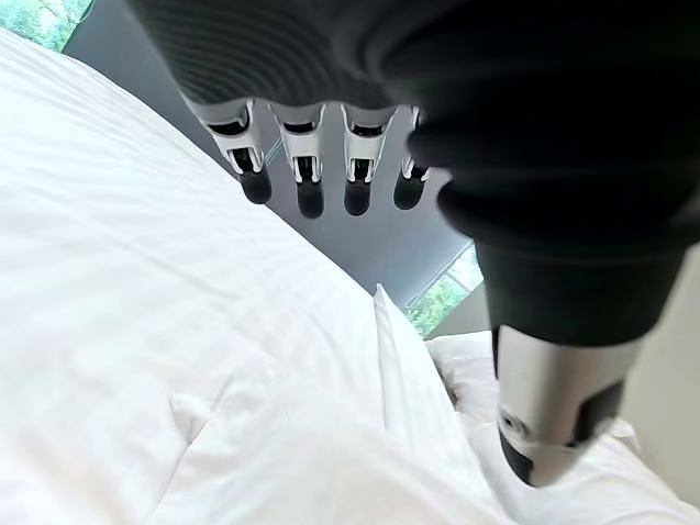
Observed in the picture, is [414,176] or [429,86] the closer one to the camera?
[429,86]

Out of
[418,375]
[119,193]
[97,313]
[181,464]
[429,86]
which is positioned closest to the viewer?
[429,86]

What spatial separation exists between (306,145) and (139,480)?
25.0 centimetres

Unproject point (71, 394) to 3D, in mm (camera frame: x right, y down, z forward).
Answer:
(-199, 95, 247)

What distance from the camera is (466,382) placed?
101.0cm

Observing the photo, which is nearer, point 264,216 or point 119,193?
point 119,193

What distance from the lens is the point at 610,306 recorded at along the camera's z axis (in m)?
0.061

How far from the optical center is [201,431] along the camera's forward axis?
29.9 centimetres

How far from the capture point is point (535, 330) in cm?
7.1

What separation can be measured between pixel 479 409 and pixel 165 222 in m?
0.860

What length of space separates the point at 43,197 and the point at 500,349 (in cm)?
50.2

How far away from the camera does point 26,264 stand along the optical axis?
309 mm

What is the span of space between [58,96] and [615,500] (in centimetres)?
121.9

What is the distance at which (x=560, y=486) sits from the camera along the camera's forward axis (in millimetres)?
607

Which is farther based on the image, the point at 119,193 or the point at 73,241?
the point at 119,193

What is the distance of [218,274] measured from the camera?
0.549 m

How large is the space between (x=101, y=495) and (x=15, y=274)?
20.2 cm

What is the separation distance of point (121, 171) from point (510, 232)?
2.268 ft

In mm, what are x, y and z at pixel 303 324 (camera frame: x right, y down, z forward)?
(-84, 113, 622)

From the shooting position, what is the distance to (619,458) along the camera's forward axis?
26.11 inches

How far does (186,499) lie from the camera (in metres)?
0.245

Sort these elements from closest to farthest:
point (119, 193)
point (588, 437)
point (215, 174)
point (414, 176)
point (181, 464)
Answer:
point (588, 437), point (414, 176), point (181, 464), point (119, 193), point (215, 174)

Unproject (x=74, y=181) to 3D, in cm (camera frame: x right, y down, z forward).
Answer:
(-36.4, -10.6, 47.2)
